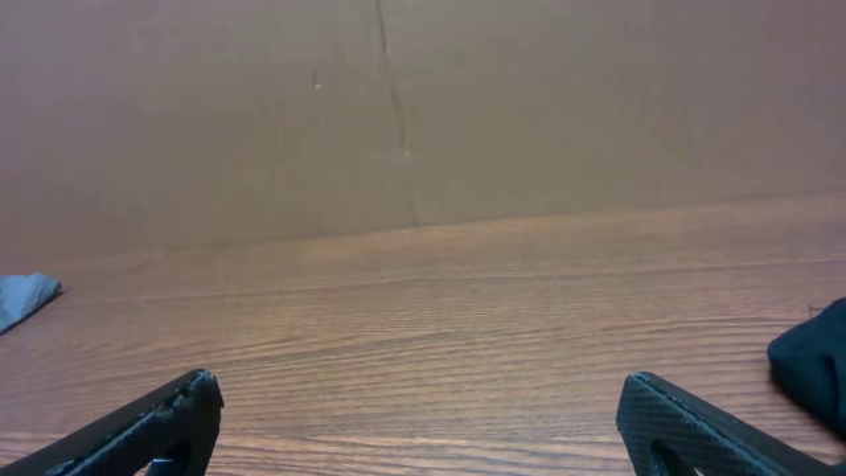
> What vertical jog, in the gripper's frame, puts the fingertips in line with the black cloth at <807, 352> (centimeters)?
11.0 centimeters down
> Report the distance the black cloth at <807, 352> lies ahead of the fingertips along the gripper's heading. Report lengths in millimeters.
Approximately 147 millimeters
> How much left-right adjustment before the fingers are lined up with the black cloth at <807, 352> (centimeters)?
24.8 centimeters to the right
